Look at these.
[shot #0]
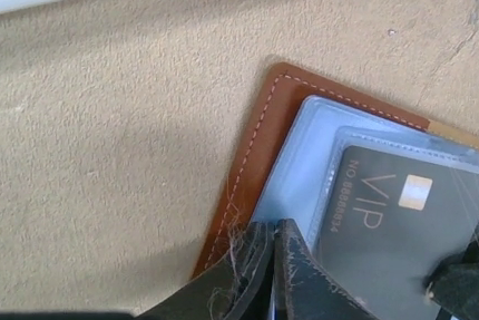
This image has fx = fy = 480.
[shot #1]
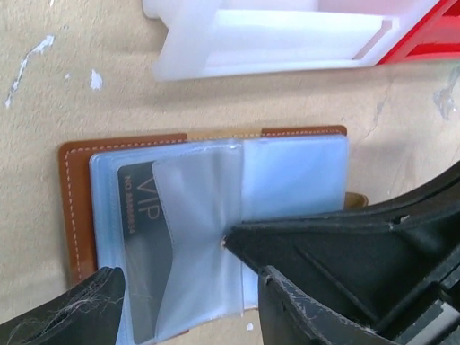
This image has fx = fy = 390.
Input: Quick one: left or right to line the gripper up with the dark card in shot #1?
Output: left
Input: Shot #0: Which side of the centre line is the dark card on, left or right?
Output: right
